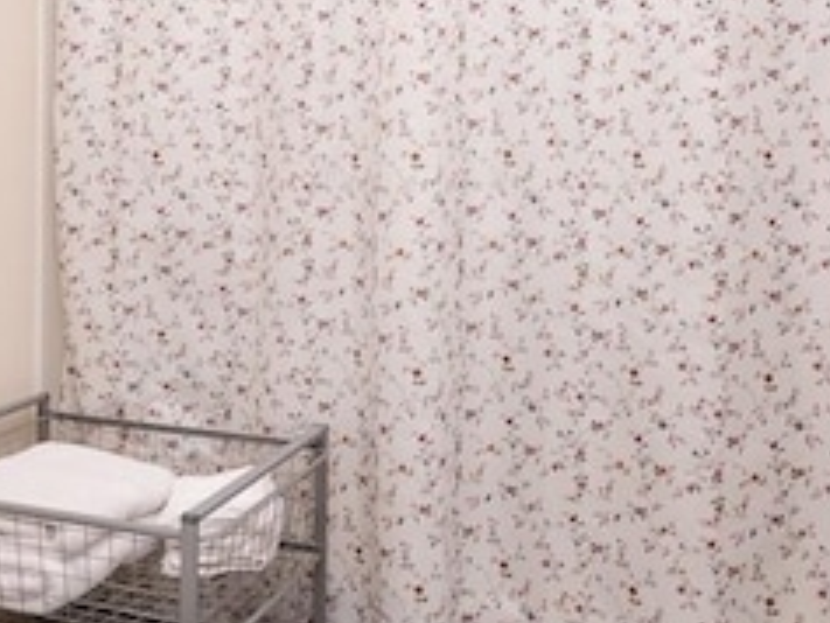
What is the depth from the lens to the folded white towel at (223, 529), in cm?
146.1
